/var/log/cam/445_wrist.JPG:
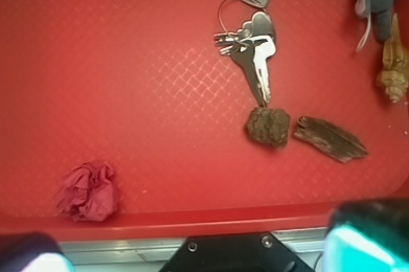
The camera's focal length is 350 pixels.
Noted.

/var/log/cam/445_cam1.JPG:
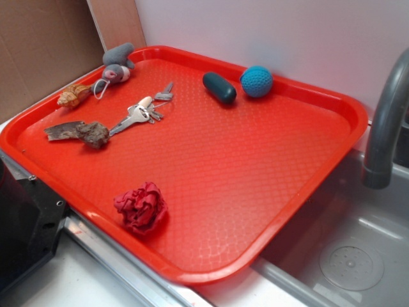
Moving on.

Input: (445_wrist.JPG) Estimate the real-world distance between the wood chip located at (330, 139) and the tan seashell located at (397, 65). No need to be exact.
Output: 8 centimeters
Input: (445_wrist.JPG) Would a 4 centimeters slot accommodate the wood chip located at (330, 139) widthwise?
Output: Yes
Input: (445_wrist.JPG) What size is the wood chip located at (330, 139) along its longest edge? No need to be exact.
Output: 7 centimeters
